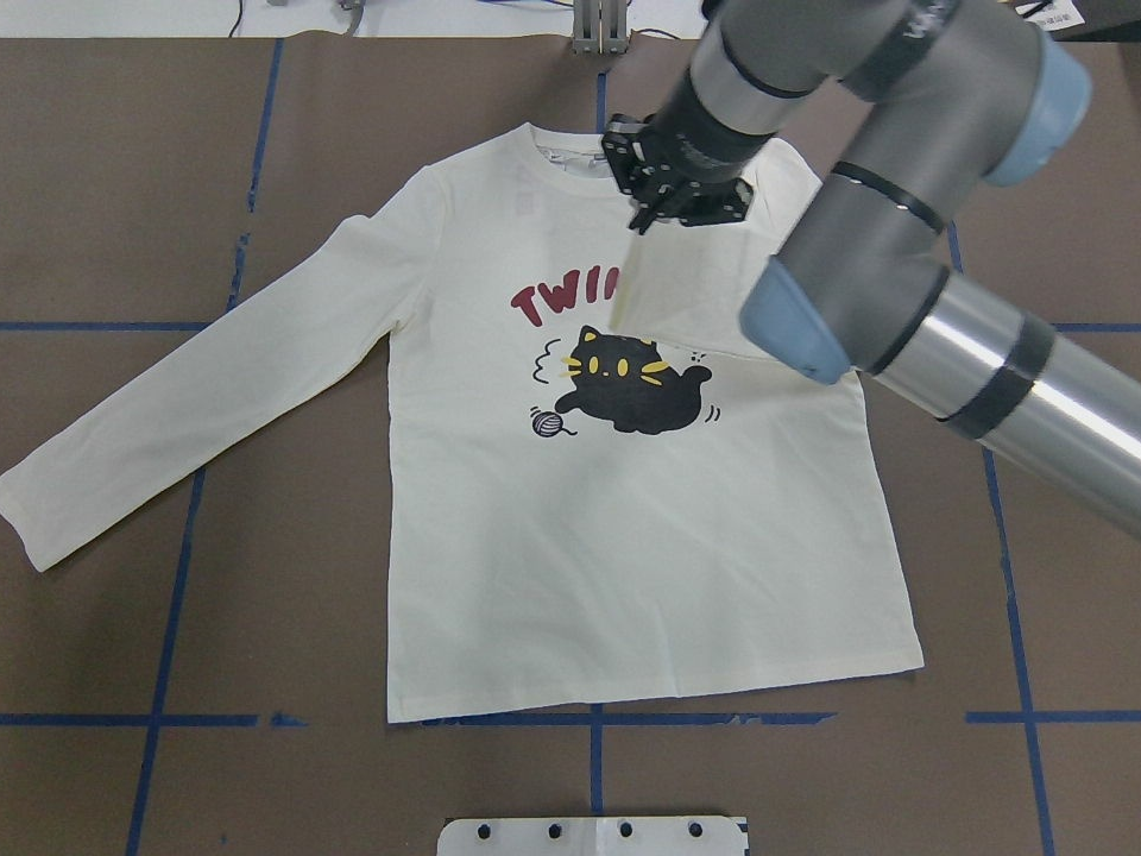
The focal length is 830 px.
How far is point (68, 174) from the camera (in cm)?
96.6
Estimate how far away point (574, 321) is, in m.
0.90
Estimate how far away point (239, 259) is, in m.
0.93
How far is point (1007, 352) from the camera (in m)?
0.46
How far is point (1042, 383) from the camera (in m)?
0.46
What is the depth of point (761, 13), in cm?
110.9
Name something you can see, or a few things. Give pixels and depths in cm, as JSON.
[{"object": "aluminium frame post", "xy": [598, 26], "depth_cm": 99.1}]
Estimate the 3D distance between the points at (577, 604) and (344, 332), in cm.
38.5
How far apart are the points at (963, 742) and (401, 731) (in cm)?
51.1
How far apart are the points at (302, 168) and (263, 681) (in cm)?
57.5
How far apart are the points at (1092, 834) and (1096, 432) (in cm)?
47.2
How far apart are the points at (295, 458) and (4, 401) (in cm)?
31.1
